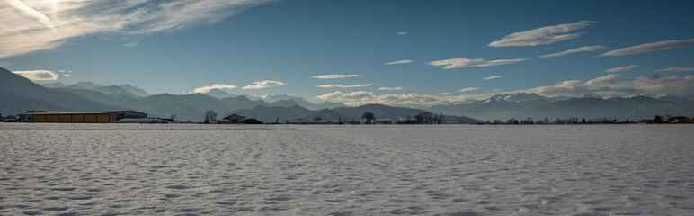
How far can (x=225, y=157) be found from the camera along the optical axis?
1723 centimetres

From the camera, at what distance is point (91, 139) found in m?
29.2

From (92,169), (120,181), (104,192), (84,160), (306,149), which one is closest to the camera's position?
(104,192)

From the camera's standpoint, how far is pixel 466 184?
396 inches

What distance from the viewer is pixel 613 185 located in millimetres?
9664

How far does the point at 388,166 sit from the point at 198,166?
21.5ft

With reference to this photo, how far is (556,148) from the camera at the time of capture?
75.2 feet

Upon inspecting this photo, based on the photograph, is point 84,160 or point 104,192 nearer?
point 104,192

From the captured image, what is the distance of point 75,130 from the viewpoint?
54000 millimetres

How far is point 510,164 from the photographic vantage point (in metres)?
14.5

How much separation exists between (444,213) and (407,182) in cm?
350

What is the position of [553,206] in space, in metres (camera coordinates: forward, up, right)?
(7.41, -1.81, 3.80)

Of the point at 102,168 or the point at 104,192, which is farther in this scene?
the point at 102,168

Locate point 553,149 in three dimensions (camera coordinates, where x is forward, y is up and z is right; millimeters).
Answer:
(21484, -2232, 11018)

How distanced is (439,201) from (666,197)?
4.68 meters

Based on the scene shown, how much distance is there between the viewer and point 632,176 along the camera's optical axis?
11.2 meters

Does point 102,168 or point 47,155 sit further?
point 47,155

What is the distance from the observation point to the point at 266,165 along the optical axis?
1428 centimetres

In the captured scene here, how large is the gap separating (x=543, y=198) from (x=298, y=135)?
1454 inches

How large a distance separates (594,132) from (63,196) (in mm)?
60512

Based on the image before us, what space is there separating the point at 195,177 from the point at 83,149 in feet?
41.8

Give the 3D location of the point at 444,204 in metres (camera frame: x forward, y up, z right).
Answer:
(7.60, -1.83, 1.84)

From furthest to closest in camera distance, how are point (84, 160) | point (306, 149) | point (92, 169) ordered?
1. point (306, 149)
2. point (84, 160)
3. point (92, 169)
